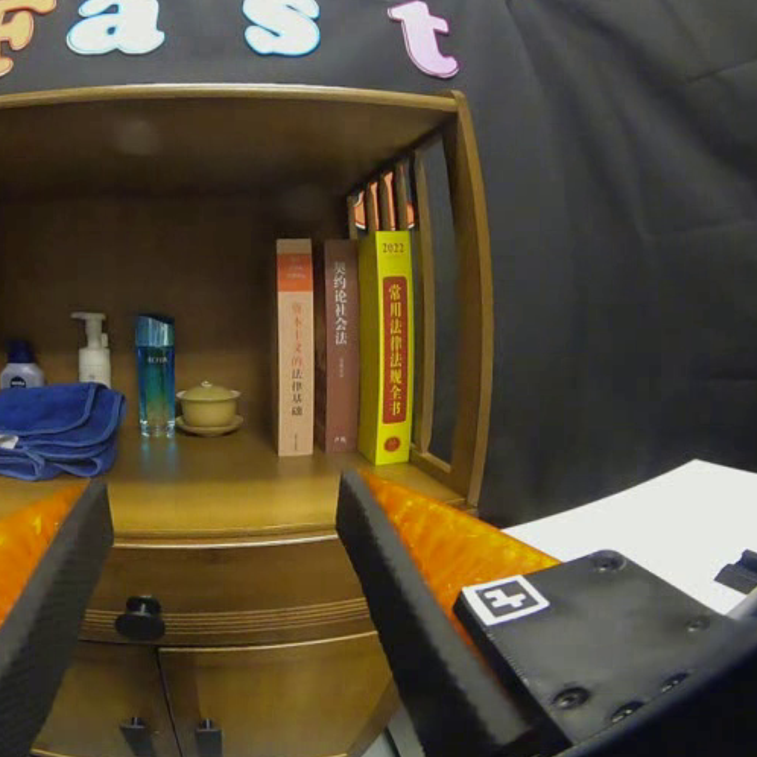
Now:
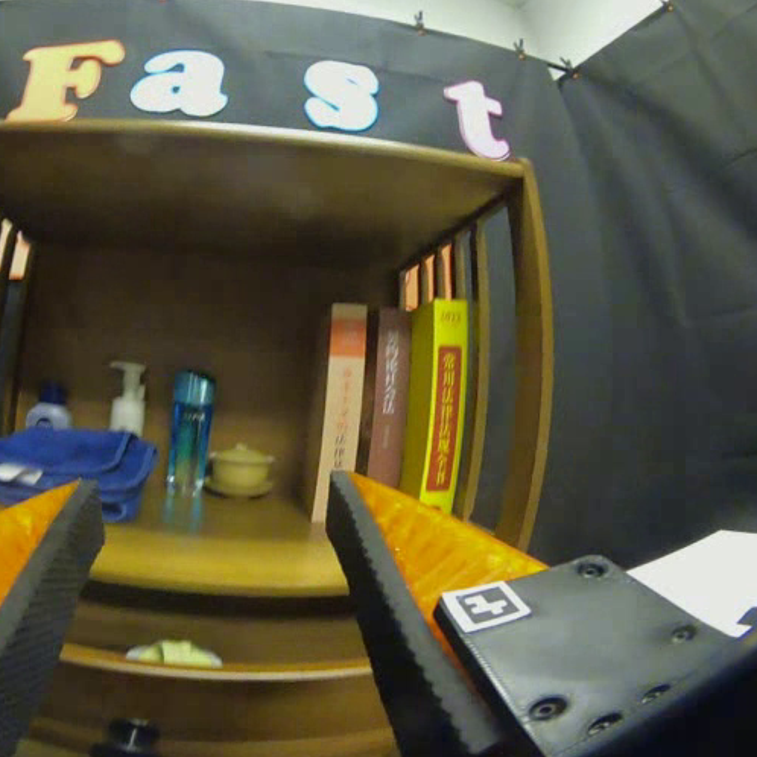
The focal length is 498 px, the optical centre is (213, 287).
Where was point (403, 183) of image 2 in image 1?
[337, 122]
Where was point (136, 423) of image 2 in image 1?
[103, 372]
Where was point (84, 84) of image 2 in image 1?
[18, 36]
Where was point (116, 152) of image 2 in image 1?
[46, 123]
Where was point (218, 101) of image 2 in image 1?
[155, 37]
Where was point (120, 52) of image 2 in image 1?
[52, 0]
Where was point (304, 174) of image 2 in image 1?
[238, 122]
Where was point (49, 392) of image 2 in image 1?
[17, 351]
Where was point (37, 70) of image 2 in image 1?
out of view
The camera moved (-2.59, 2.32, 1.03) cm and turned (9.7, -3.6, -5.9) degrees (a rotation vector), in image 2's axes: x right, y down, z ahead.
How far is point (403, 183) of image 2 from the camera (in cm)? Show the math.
In image 1: (337, 122)
Lens distortion: too large to triangulate
Depth: about 45.0 cm
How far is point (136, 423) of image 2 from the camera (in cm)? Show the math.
In image 1: (103, 372)
Lens distortion: too large to triangulate
Depth: about 66.1 cm
